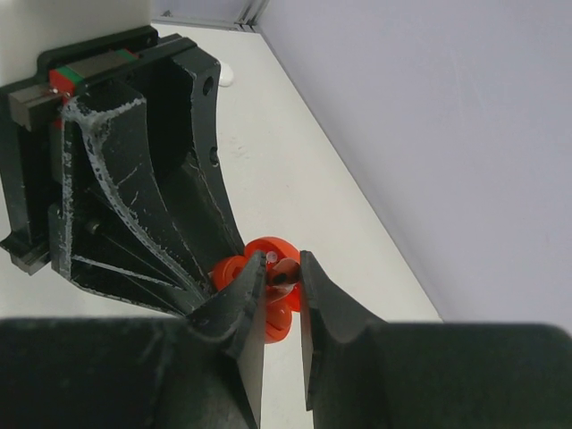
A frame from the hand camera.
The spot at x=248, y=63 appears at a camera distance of 26.9 in.
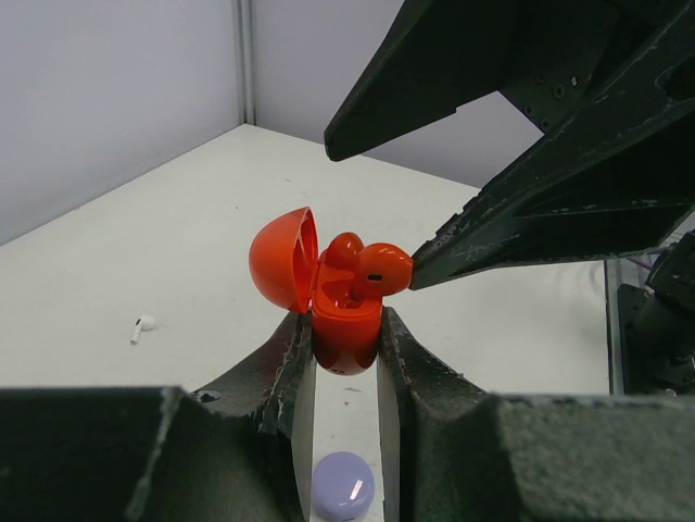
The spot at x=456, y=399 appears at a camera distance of 2.8 in.
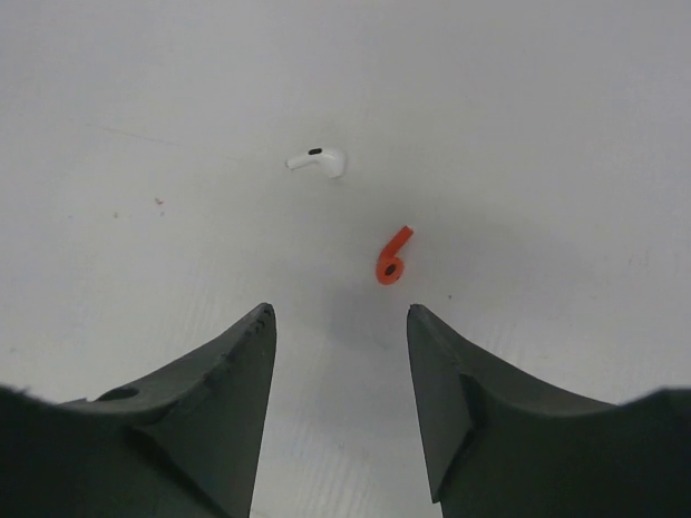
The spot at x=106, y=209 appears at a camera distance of 10.0 in.
